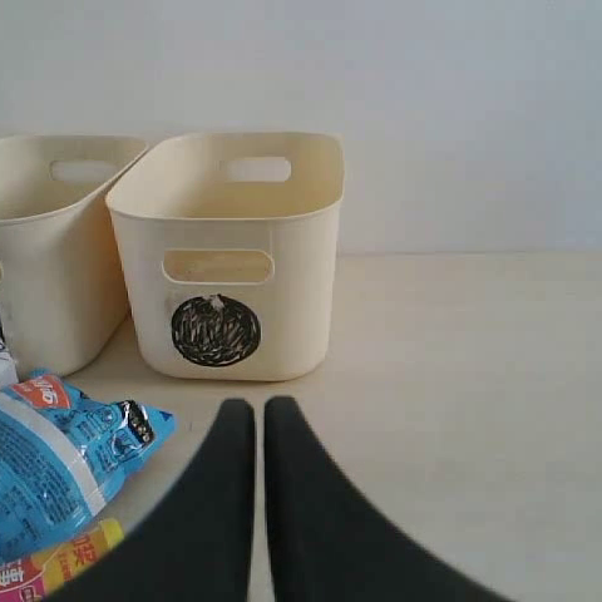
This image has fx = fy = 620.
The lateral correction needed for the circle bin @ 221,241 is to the left.
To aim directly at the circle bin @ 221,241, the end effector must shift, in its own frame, down.
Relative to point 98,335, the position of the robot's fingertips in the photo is lower.
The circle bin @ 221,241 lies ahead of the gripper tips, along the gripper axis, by 30 cm.
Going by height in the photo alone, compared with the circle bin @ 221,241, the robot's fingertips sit lower.
